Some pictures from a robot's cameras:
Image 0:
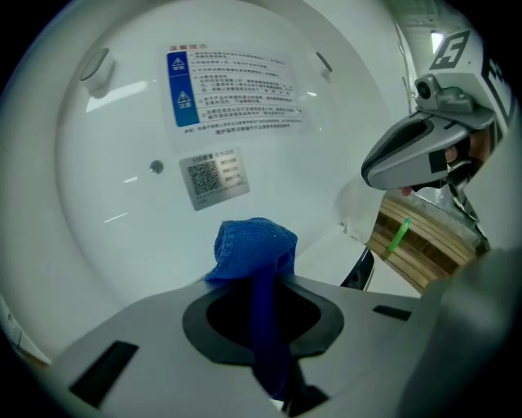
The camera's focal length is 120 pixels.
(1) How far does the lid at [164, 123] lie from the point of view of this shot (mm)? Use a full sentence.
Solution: The distance between the lens and the lid at [164, 123] is 62 mm.
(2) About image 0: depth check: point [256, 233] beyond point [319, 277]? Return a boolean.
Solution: false
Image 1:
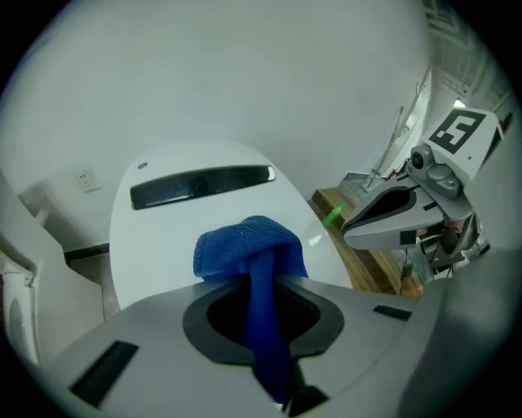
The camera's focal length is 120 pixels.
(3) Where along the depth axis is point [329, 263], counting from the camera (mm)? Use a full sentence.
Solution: Point [329, 263] appears at a camera distance of 220 mm.
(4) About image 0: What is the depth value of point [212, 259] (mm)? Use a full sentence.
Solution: The scene depth at point [212, 259] is 103 mm.
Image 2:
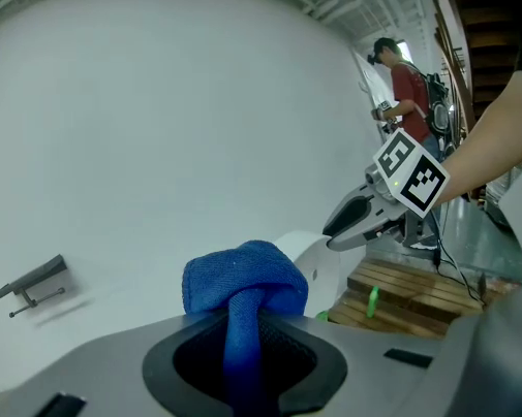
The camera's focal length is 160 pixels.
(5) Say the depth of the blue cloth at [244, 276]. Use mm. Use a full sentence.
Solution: The distance from the camera to the blue cloth at [244, 276] is 93 mm.
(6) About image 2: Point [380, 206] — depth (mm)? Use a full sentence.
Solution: The range from the camera to point [380, 206] is 205 mm.
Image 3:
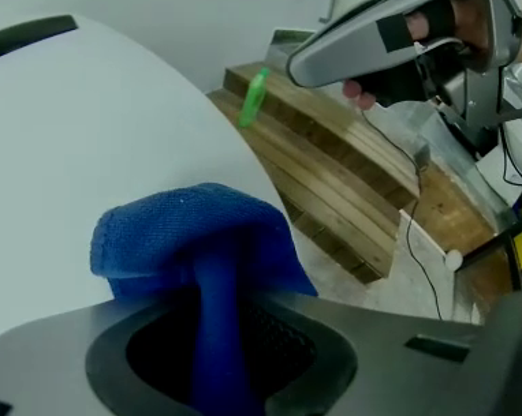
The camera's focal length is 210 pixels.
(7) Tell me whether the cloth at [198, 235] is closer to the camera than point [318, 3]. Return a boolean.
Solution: true
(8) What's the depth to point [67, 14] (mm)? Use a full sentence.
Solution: Point [67, 14] sits 139 mm from the camera.
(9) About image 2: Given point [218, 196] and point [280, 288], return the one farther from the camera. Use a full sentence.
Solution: Between point [218, 196] and point [280, 288], the more distant from the lens is point [218, 196].
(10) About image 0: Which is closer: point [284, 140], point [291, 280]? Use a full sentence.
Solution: In the depth comparison of point [284, 140] and point [291, 280], the closer one is point [291, 280].
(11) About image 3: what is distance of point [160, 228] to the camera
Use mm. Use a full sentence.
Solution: Looking through the camera, point [160, 228] is about 83 mm away.
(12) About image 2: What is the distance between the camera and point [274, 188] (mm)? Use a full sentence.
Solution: The distance between the lens and point [274, 188] is 650 mm.
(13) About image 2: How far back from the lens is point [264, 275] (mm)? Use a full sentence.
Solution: The distance between the lens and point [264, 275] is 97 mm.
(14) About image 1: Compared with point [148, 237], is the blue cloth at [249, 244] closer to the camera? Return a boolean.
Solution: true
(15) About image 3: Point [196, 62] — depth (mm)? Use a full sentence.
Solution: By my estimate, point [196, 62] is 651 mm from the camera.
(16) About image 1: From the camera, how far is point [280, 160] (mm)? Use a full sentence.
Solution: From the lens, point [280, 160] is about 554 mm away.
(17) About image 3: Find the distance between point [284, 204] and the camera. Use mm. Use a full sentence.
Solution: The scene depth at point [284, 204] is 701 mm.
